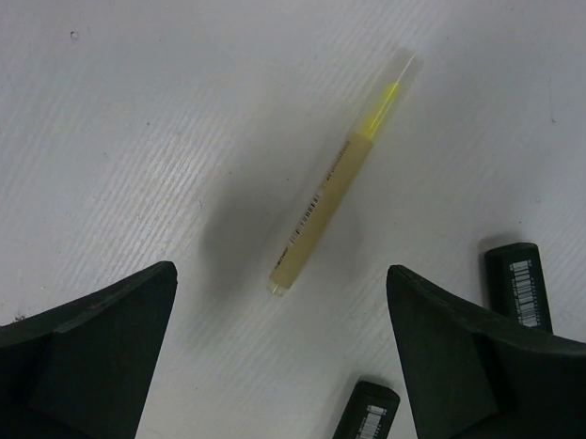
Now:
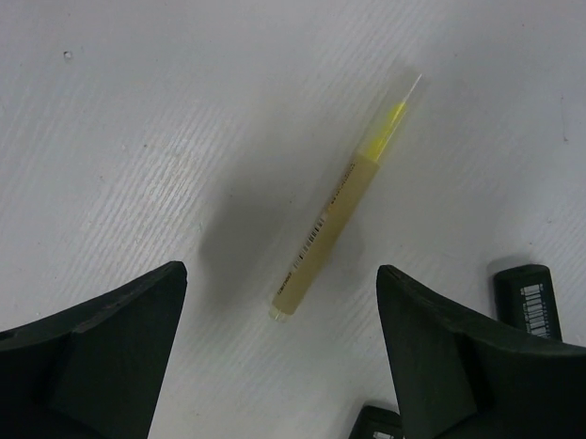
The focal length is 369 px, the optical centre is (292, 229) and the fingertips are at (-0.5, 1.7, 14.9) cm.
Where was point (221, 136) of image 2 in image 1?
[221, 116]
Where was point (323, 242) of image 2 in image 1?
[319, 217]
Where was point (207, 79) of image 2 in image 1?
[208, 60]
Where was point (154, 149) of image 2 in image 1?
[157, 127]
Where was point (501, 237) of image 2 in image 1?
[492, 216]
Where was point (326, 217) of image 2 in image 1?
[322, 193]
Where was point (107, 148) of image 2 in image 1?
[112, 126]
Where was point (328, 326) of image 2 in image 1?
[324, 301]
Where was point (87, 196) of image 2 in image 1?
[91, 172]
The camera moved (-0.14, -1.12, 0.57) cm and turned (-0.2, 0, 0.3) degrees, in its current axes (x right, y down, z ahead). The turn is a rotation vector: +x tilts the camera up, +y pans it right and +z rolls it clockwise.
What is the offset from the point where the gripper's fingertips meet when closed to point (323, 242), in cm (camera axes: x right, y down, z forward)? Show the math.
Same point in image 1: (319, 217)
Lens distortion: small
With the camera's turn undone = (319, 217) rotated by (0.2, 0, -0.3) degrees = (319, 216)
Disparity in y = 216 - 242 = -26 px
Pixels from centre = 216 - 229 = -13 px
Depth = (focal length · move down - pixels from centre · move ahead) / disparity = (369 · (-1.12) - (-13) · 0.57) / (-26) = (-413.28 - (-7.41)) / (-26) = -405.87 / (-26) = 15.6 cm
Right of the camera = (x - centre x) · depth / focal length = (323 - 292) · 15.6 / 369 = 1.3 cm
Down from the camera = (y - centre y) · depth / focal length = (242 - 229) · 15.6 / 369 = 0.5 cm
Offset = (right, down, depth) - fingertips = (1.3, 0.5, 15.6) - (-0.5, 1.7, 14.9) = (1.8, -1.2, 0.7) cm
Between the fingers? maybe
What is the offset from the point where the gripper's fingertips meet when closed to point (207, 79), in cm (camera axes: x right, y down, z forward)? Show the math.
Same point in image 1: (208, 60)
Lens distortion: small
With the camera's turn undone = (208, 60) rotated by (0.2, 0, -0.3) degrees = (207, 59)
Disparity in y = 59 - 79 = -20 px
Pixels from centre = 59 - 229 = -170 px
Depth = (focal length · move down - pixels from centre · move ahead) / disparity = (369 · (-1.12) - (-170) · 0.57) / (-20) = (-413.28 - (-96.9)) / (-20) = -316.38 / (-20) = 15.8 cm
Right of the camera = (x - centre x) · depth / focal length = (207 - 292) · 15.8 / 369 = -3.6 cm
Down from the camera = (y - centre y) · depth / focal length = (79 - 229) · 15.8 / 369 = -6.4 cm
Offset = (right, down, depth) - fingertips = (-3.6, -6.4, 15.8) - (-0.5, 1.7, 14.9) = (-3.1, -8.1, 0.9) cm
Between the fingers? no
